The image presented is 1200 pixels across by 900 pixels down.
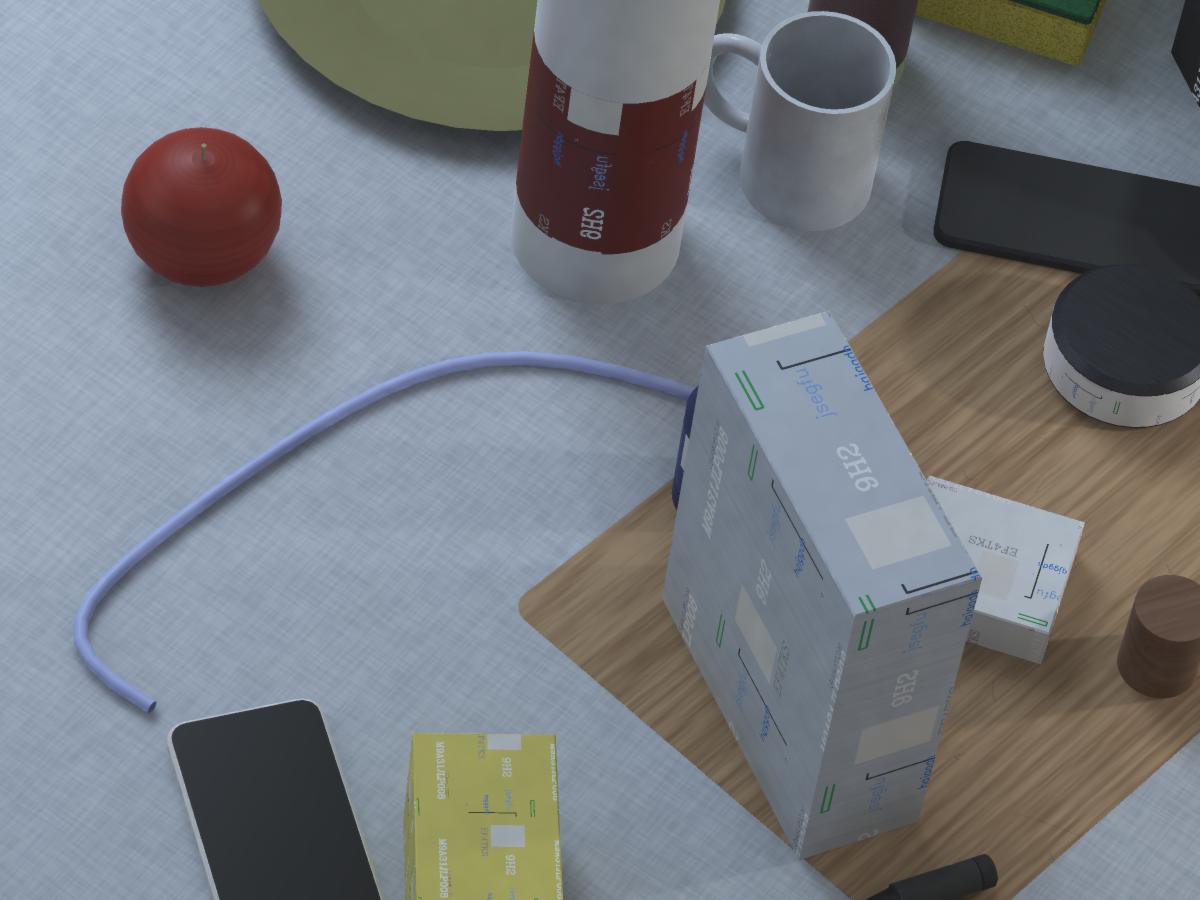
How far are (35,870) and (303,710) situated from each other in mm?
151

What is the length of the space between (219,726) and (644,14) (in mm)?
392

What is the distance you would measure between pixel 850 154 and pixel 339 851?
0.47m

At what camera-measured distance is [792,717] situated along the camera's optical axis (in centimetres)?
221.1

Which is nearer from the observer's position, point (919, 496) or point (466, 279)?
point (919, 496)

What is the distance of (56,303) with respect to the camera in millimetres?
2420

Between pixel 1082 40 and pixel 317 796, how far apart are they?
0.63 m

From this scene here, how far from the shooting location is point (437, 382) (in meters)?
2.41

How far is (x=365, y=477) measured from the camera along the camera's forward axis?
237.1 centimetres

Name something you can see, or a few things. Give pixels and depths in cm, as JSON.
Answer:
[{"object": "mug", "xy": [810, 117], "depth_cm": 242.5}, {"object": "can", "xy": [1126, 346], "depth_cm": 242.0}]

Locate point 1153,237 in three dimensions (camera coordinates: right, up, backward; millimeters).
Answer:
(288, 111, -2501)

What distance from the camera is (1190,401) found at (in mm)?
2431

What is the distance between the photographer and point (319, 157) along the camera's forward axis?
249.4 cm

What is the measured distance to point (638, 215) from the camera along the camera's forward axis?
2400mm

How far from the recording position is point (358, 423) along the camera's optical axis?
7.845 ft

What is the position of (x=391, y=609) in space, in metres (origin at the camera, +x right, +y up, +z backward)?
(-0.101, -0.077, -2.325)

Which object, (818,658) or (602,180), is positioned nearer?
(818,658)

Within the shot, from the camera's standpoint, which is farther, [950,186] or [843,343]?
[950,186]
